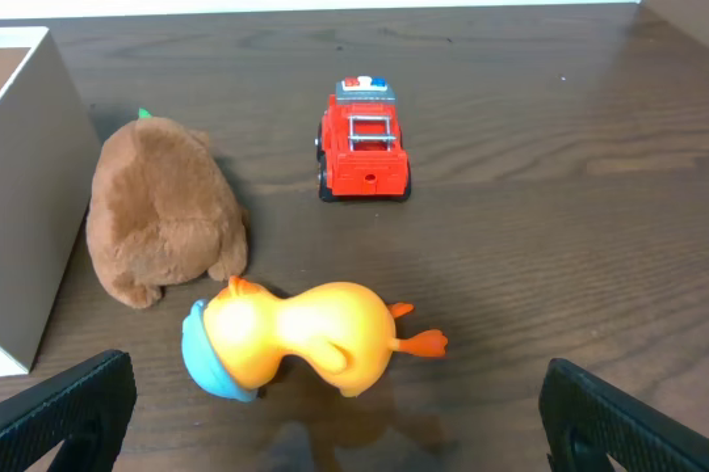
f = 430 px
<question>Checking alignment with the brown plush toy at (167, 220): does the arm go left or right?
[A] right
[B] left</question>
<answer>[B] left</answer>
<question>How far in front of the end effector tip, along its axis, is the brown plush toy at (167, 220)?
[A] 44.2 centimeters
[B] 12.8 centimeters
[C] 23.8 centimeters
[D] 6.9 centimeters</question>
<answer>[B] 12.8 centimeters</answer>
